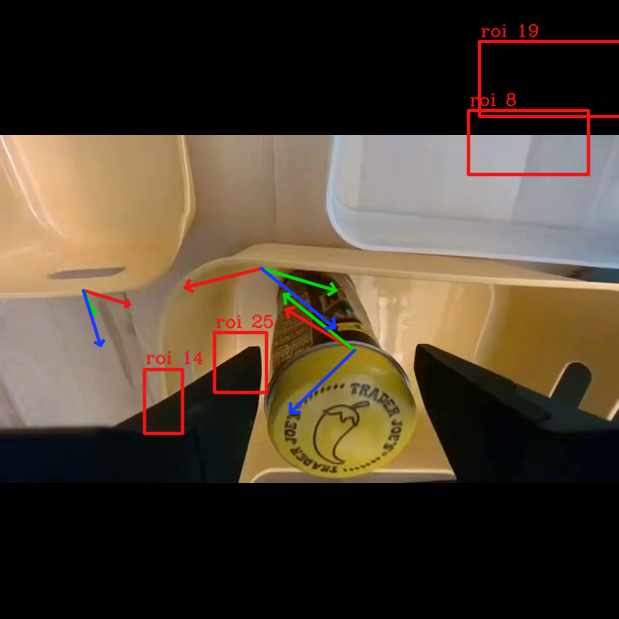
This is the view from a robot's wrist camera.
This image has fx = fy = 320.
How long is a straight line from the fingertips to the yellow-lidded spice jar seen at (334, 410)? 19 millimetres
